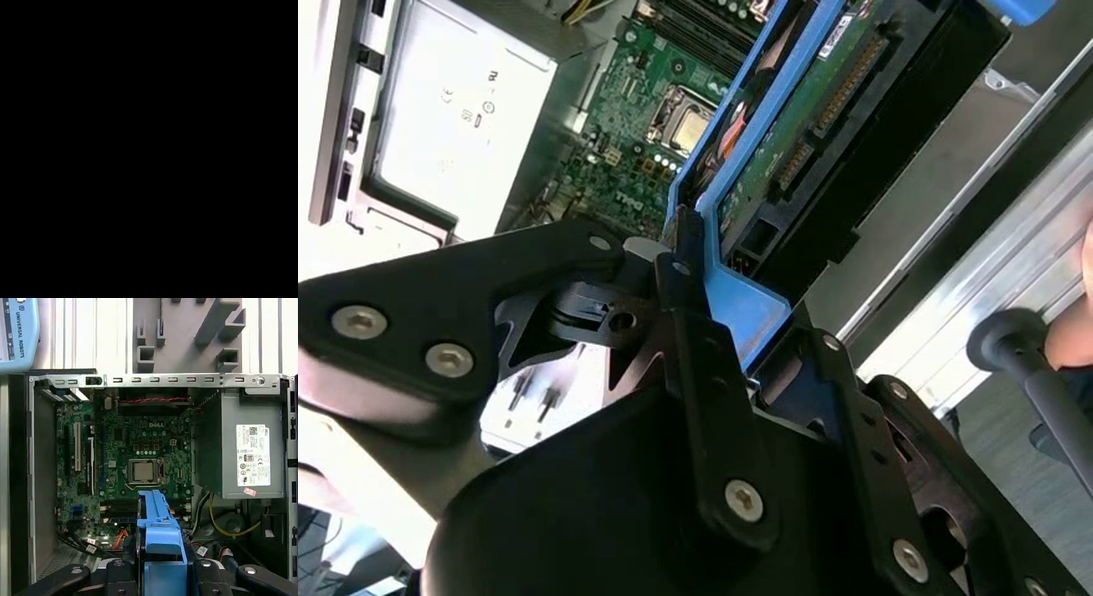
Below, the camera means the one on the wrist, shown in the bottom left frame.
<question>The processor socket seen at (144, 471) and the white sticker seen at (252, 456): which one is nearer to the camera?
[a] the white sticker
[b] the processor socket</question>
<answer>a</answer>
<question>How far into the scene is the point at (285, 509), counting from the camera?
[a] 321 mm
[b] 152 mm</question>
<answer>a</answer>
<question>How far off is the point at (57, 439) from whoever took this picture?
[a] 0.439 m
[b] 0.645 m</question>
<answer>a</answer>
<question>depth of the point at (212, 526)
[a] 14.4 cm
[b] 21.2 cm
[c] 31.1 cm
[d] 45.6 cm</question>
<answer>d</answer>
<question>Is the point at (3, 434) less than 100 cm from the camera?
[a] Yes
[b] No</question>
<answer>a</answer>
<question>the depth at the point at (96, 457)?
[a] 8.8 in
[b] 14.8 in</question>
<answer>b</answer>
